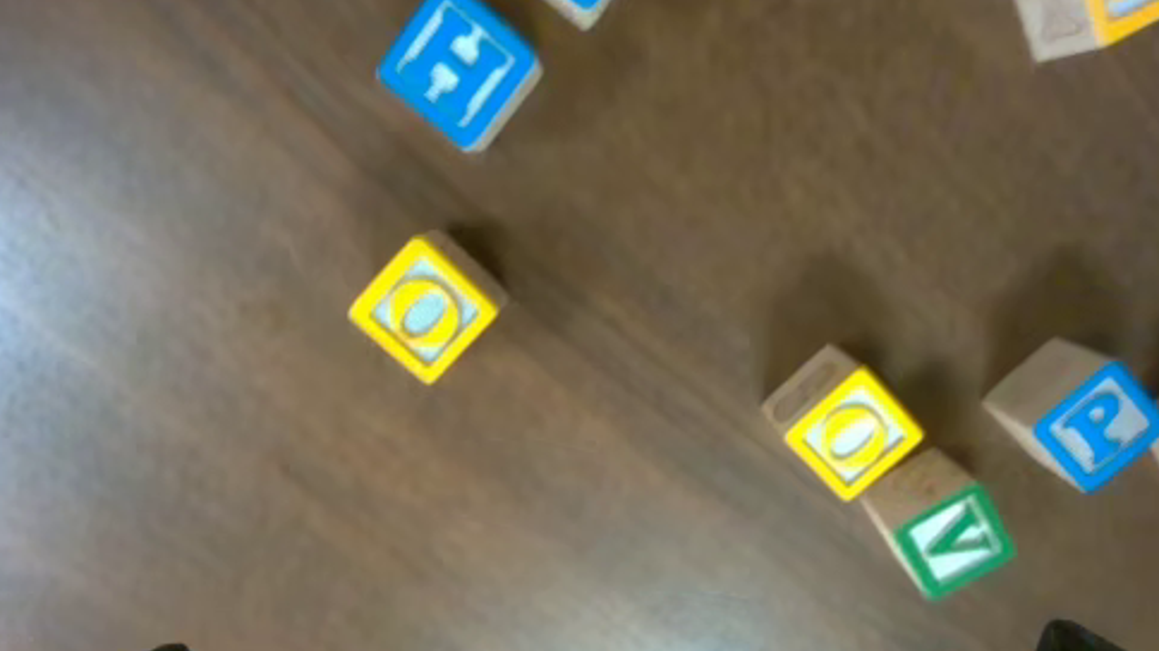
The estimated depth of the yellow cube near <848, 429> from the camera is 225 millimetres.
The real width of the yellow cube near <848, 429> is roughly 39 millimetres.
